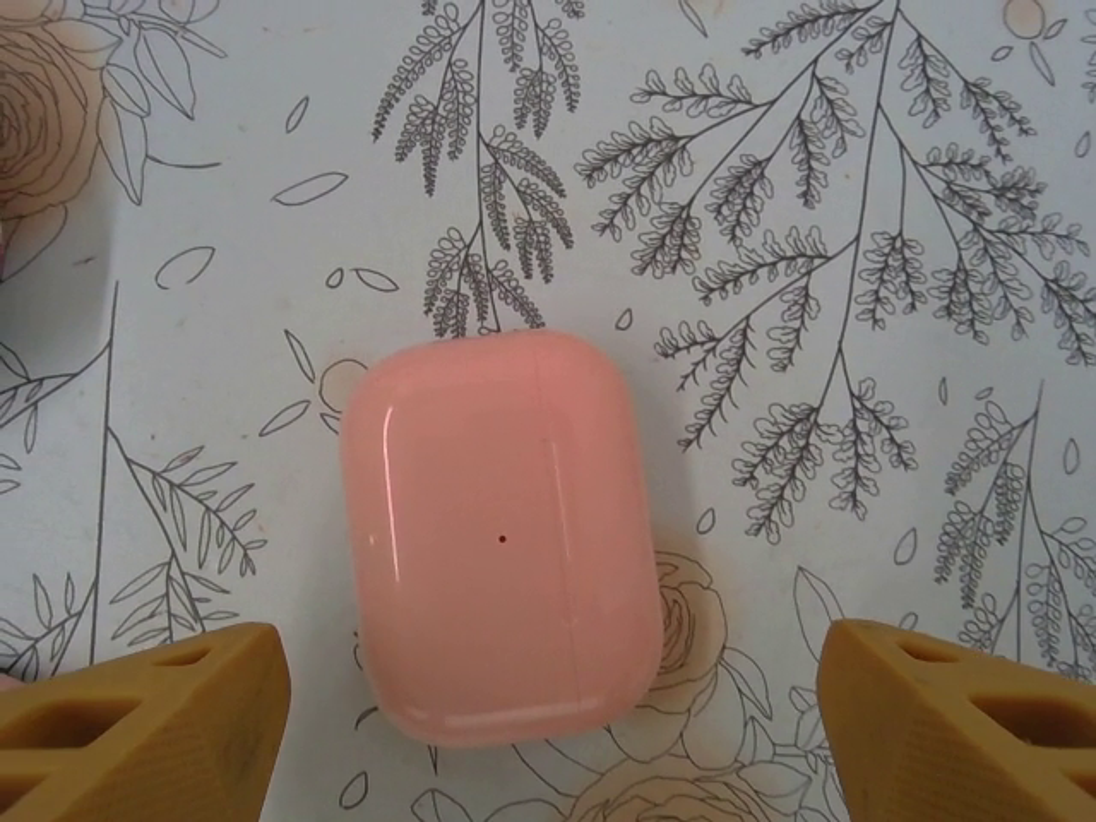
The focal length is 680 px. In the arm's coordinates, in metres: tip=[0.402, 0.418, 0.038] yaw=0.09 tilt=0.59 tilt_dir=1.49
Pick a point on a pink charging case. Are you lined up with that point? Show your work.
Pink charging case: pixel (500, 535)
Going straight down, the gripper lands at: (554, 655)
Error right in the image ~ -0.008 m
Error up in the image ~ 0.017 m
Image right, in the arm's axes = (cos(yaw), sin(yaw)) = (cos(0.09), sin(0.09)) = (0.996, 0.090)
Image up, in the arm's axes = (-sin(yaw), cos(yaw)) = (-0.090, 0.996)
Move = error right * image right + error up * image up = -0.008 * (0.996, 0.090) + 0.017 * (-0.090, 0.996) = (-0.009, 0.016) m
New position = tip + move = (0.402, 0.418) + (-0.009, 0.016) = (0.393, 0.434) m
Distance to move = sqrt((-0.009)**2 + 0.016**2) = 0.018 m
Lined up (within 0.02 m)? 0.018 < 0.02, so yes
